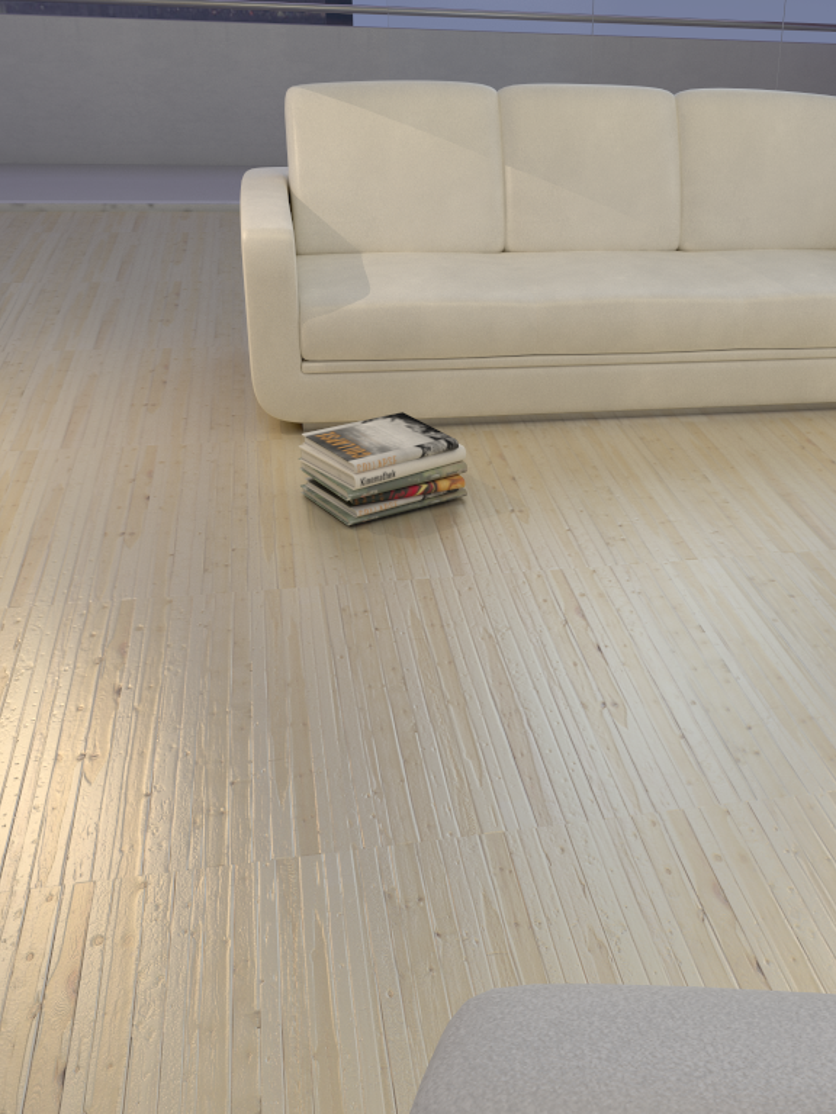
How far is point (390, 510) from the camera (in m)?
3.172
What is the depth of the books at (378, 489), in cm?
315.3
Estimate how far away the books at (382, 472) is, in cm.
313.8
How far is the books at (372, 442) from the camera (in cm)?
312.1
